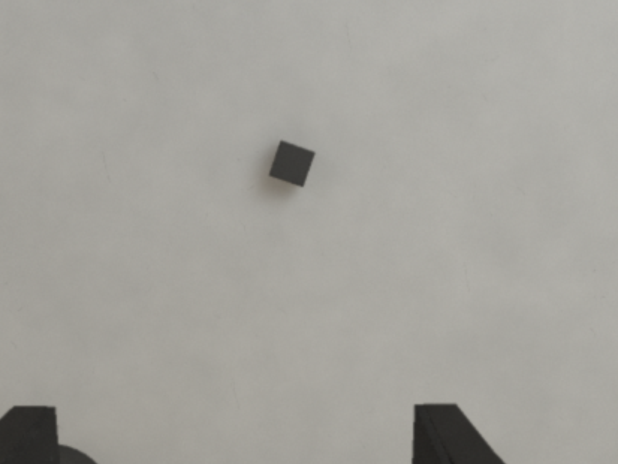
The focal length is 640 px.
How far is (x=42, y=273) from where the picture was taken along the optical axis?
445 millimetres

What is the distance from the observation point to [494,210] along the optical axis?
45.2cm

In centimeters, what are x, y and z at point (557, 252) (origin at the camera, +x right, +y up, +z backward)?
(17.5, -1.4, -45.9)

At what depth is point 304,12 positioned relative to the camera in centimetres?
42.3

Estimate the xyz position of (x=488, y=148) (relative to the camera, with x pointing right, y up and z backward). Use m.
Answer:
(0.123, 0.057, -0.444)

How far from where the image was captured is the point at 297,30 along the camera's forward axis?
16.73 inches

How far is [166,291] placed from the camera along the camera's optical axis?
1.480 feet

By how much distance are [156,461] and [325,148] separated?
0.262 metres

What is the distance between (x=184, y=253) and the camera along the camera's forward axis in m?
0.447

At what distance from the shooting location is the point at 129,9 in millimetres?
417

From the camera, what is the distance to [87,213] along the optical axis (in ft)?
1.440

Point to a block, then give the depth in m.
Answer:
[292, 163], 0.416 m

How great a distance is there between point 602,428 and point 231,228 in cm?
31.2
